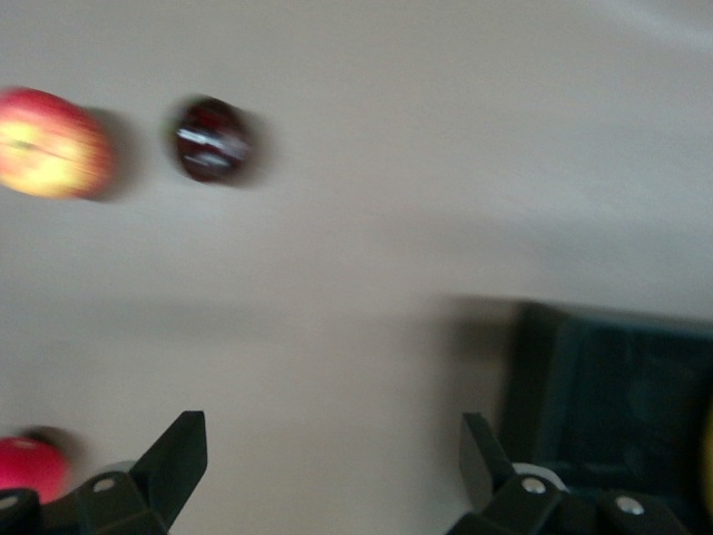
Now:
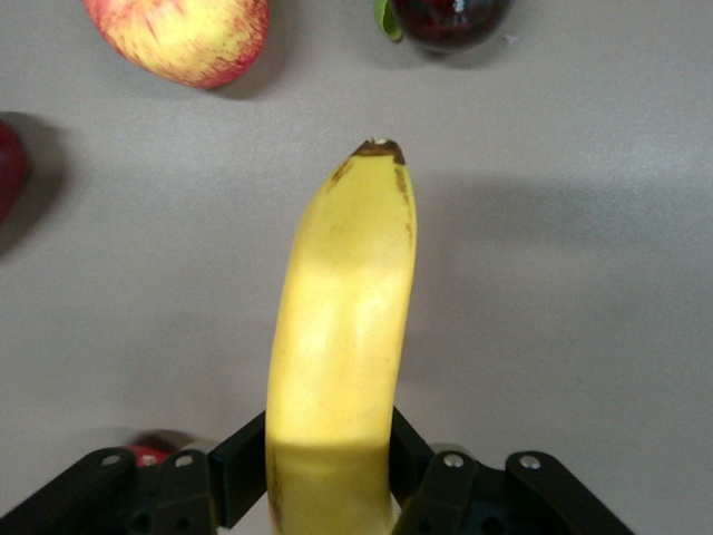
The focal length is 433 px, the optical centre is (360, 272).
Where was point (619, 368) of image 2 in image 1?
[349, 376]
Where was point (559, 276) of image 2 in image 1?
[304, 316]
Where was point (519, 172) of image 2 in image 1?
[273, 250]
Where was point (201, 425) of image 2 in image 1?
[68, 420]
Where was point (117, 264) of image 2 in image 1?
[8, 306]
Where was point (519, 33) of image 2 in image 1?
[267, 167]
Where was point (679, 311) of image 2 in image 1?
[381, 338]
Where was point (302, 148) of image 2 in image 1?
[135, 232]
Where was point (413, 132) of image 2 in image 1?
[206, 224]
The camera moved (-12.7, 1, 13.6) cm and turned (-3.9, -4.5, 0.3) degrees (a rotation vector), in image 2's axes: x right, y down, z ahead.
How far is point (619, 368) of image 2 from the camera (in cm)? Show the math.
Match in image 1: (349, 376)
Lens distortion: small
With the camera's turn undone = (349, 376) rotated by (3.9, 4.5, -0.3) degrees = (383, 345)
Shift in x = 383 - 619 = -236 px
Pixels from centre = 383 - 360 = 23 px
Depth = (focal length * move right - pixels from centre * move ahead) / shift = (433 * (-12.7) - 23 * 13.6) / (-236) = (-5499.1 - 312.8) / (-236) = -5811.9 / (-236) = 24.6 cm
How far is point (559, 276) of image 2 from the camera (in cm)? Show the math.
Match in image 1: (304, 316)
Lens distortion: small
With the camera's turn undone = (304, 316) rotated by (3.9, 4.5, -0.3) degrees = (339, 286)
Shift in x = 339 - 559 = -220 px
Pixels from centre = 339 - 360 = -21 px
Depth = (focal length * move right - pixels from centre * move ahead) / shift = (433 * (-12.7) - (-21) * 13.6) / (-220) = (-5499.1 - (-285.6)) / (-220) = -5213.5 / (-220) = 23.7 cm
